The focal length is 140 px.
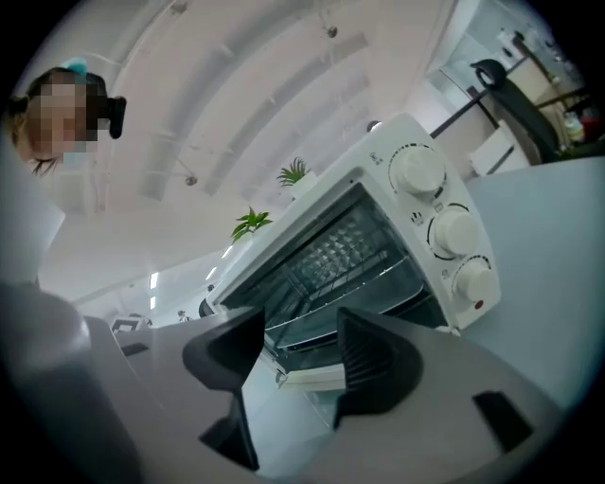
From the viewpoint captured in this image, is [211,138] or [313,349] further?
[211,138]

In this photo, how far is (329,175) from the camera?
0.122m

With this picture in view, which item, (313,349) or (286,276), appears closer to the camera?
(313,349)

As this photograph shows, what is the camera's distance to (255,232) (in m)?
0.299

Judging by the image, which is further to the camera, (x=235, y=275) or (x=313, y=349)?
(x=313, y=349)

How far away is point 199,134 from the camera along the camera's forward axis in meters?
1.777

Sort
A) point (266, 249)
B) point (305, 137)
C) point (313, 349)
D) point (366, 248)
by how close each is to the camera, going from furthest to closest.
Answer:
point (305, 137), point (366, 248), point (313, 349), point (266, 249)

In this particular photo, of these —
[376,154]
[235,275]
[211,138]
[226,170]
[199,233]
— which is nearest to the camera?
[376,154]

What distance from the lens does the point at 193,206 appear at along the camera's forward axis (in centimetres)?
280.4

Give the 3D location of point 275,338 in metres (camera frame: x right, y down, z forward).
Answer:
(-0.059, 0.217, 0.284)

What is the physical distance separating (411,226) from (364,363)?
0.368 feet

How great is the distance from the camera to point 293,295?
421 millimetres

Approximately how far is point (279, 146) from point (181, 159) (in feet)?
7.722

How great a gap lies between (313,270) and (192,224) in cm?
322.3

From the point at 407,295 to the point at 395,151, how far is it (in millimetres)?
169

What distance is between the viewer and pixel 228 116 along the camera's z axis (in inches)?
74.72

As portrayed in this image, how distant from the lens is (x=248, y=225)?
0.996 feet

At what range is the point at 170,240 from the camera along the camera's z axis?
6.830 feet

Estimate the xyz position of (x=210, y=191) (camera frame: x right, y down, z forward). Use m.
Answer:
(-2.346, -1.277, 3.173)

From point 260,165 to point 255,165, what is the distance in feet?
0.566

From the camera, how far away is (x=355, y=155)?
4.31 inches

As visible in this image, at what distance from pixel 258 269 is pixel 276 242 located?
0.212 ft

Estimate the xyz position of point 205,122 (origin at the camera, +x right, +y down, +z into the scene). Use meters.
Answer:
(-1.623, -1.997, 1.692)
